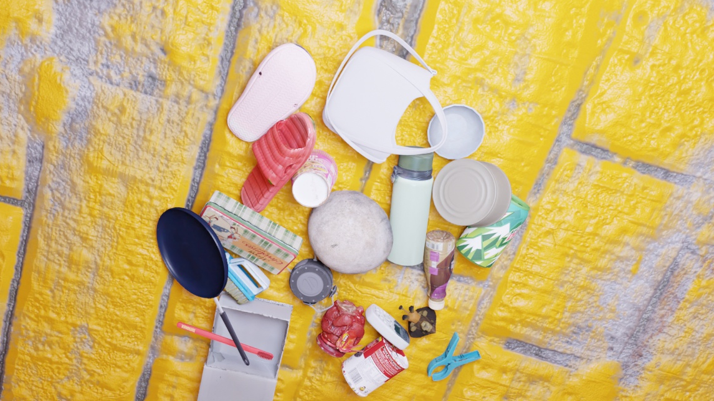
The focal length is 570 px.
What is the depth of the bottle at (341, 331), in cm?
120.4
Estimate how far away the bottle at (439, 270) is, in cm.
117.1
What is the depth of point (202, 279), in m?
1.15
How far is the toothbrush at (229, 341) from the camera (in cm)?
118.6
